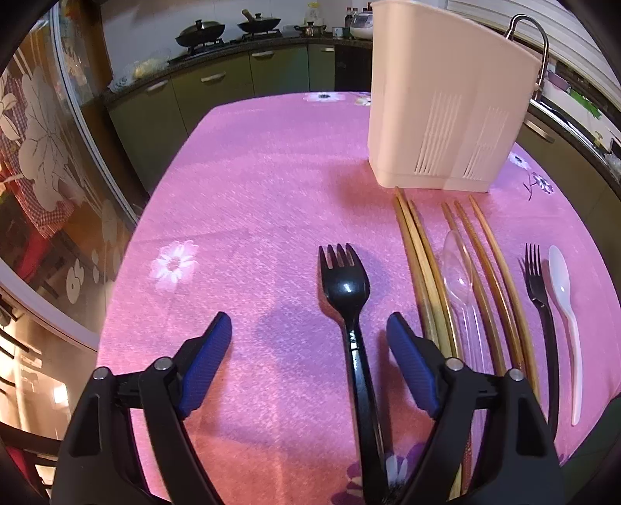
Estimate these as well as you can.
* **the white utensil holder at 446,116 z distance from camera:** 13.4 centimeters
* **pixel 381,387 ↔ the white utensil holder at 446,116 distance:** 18.6 centimeters
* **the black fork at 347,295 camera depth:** 12.8 centimeters
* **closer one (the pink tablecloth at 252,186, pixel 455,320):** pixel 455,320
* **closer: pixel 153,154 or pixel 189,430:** pixel 189,430
